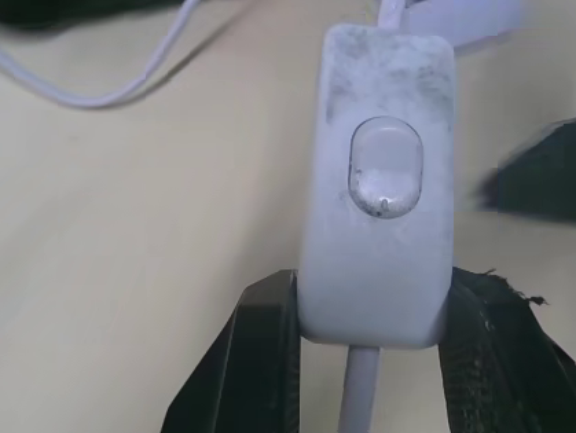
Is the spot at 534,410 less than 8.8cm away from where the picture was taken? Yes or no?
Yes.
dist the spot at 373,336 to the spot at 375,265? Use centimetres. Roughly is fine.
1cm.
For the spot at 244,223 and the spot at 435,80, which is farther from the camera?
The spot at 244,223.
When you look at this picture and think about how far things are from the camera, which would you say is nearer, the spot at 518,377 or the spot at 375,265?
The spot at 518,377.
